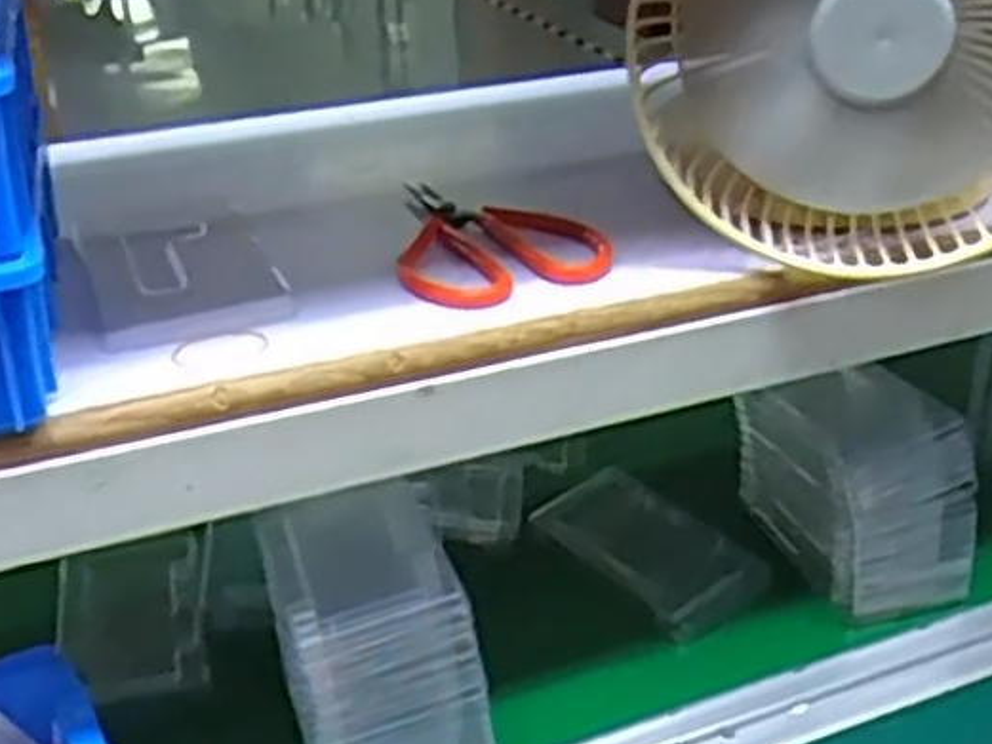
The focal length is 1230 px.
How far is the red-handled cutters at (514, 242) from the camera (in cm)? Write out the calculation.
Opposite edges: (411, 206), (613, 254)
True span ≈ 9.3 cm
Span in pixels = sqrt((613 - 411)^2 + (254 - 206)^2) = 208 px
Depth = focal length * true span / span in pixels = 1230 * 9.3 / 208 = 55.0 cm
